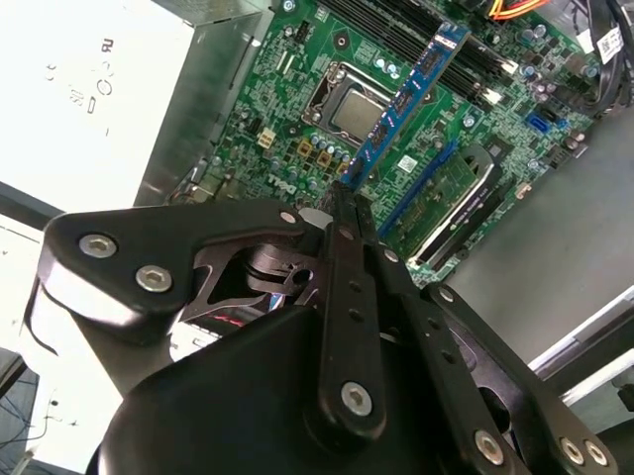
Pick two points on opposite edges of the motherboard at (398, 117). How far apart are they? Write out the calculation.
Real span ≈ 24.6 cm
Edges: (253, 63), (544, 173)
Span in the image = √((544 − 253)² + (173 − 63)²) = 311 px
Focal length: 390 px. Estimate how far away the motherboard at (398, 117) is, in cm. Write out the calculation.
Distance from the camera = focal length × real span ÷ span in the image = 390 × 24.6 ÷ 311 = 30.8 cm
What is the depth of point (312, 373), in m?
0.070
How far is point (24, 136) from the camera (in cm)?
17.8
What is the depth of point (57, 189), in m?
0.192
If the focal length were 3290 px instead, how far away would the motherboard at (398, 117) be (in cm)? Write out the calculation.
Distance from the camera = focal length × real span ÷ span in the image = 3290 × 24.6 ÷ 311 = 260.2 cm
